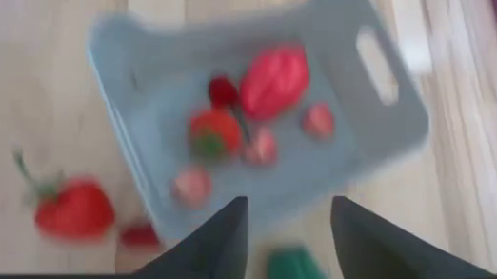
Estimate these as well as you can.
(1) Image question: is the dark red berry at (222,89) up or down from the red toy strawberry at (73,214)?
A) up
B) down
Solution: A
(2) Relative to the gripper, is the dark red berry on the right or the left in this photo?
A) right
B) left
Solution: B
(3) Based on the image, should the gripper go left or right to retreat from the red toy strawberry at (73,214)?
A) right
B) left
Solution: A
